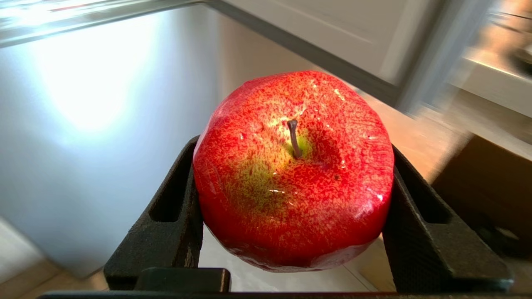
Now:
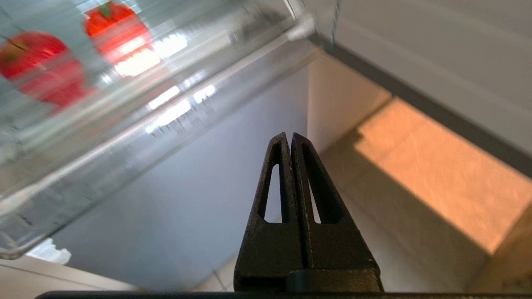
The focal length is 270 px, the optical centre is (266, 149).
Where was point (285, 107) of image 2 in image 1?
[208, 72]
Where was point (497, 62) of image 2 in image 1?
out of view
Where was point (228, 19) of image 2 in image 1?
out of view
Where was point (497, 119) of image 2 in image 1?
[306, 20]
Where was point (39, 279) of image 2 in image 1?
out of view
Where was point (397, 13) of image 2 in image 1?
out of view
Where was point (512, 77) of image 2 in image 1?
out of view
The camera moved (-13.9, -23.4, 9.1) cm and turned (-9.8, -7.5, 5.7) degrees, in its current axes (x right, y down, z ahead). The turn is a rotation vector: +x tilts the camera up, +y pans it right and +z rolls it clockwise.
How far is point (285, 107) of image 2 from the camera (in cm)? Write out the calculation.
Same point in image 1: (208, 72)
Lens distortion: small
Without the rotation = (208, 72) rotated by (9.8, 7.5, -5.7) degrees = (232, 26)
Shift in y = 26 - 107 = -81 px
Pixels from centre = 26 - 149 = -123 px
Depth = (focal length × move down - pixels from centre × move ahead) / shift = (270 × (-23.4) - (-123) × 9.1) / (-81) = (-6318 - (-1119.3)) / (-81) = -5198.7 / (-81) = 64.2 cm
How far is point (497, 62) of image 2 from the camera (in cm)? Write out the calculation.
Same point in image 1: out of view, so can't triangulate
Depth ≈ 22.8 cm
